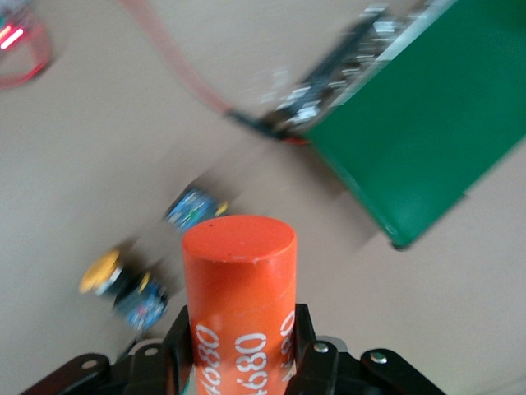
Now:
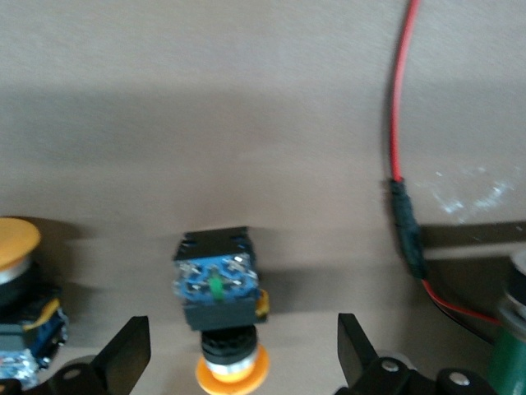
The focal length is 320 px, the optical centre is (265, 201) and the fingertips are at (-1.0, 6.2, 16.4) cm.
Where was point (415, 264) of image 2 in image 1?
[274, 137]
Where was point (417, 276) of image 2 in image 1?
[281, 141]
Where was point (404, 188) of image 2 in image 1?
[238, 109]
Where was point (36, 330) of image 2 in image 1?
[147, 290]
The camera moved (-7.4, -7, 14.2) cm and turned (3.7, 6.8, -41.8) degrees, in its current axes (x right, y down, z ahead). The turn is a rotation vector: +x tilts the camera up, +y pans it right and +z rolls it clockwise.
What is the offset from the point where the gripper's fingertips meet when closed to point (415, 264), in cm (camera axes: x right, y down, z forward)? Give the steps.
Same point in image 1: (274, 137)
Lens distortion: small
With the camera's turn undone = (274, 137) rotated by (-3.7, -6.8, 41.8) degrees = (272, 165)
Disparity in x = 272 - 415 = -143 px
Pixels from centre = 272 - 265 = 7 px
Depth = (focal length * move right - pixels from centre * move ahead) / disparity = (320 * (-7.4) - 7 * 14.2) / (-143) = (-2368 - 99.4) / (-143) = -2467.4 / (-143) = 17.3 cm
Right of the camera = (x - centre x) * depth / focal length = (415 - 265) * 17.3 / 320 = 8.1 cm
Down from the camera = (y - centre y) * depth / focal length = (264 - 201) * 17.3 / 320 = 3.4 cm
Offset = (right, down, depth) - fingertips = (8.1, 3.4, 17.3) - (-1.0, 6.2, 16.4) = (9.1, -2.8, 0.9) cm
Between the fingers? no
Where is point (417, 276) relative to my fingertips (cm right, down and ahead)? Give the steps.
Same point in image 1: (281, 141)
Lens distortion: small
With the camera's turn undone = (281, 141) rotated by (-3.7, -6.8, 41.8) degrees = (275, 173)
Disparity in x = 275 - 417 = -142 px
Pixels from centre = 275 - 265 = 10 px
Depth = (focal length * move right - pixels from centre * move ahead) / disparity = (320 * (-7.4) - 10 * 14.2) / (-142) = (-2368 - 142) / (-142) = -2510 / (-142) = 17.7 cm
Right of the camera = (x - centre x) * depth / focal length = (417 - 265) * 17.7 / 320 = 8.4 cm
Down from the camera = (y - centre y) * depth / focal length = (276 - 201) * 17.7 / 320 = 4.1 cm
Offset = (right, down, depth) - fingertips = (8.4, 4.1, 17.7) - (-1.0, 6.2, 16.4) = (9.4, -2.1, 1.3) cm
Between the fingers? no
